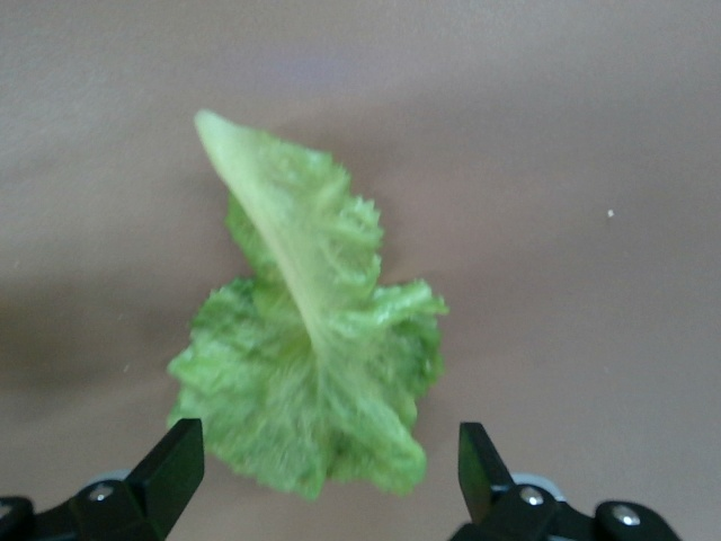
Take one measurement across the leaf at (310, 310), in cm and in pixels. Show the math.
Real size ≈ 9.8 cm
Endpoints: (206, 299), (436, 324)
Size in the image = √((436 − 206)² + (324 − 299)²) = 231 px
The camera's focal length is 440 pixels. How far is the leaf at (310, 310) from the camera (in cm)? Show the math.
Distance = focal length × real size / size in the image = 440 × 9.8 / 231 = 18.7 cm
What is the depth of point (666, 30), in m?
0.167
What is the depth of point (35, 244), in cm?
16.5
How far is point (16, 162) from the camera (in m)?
0.155
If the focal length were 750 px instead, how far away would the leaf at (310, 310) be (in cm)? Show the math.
Distance = focal length × real size / size in the image = 750 × 9.8 / 231 = 31.8 cm
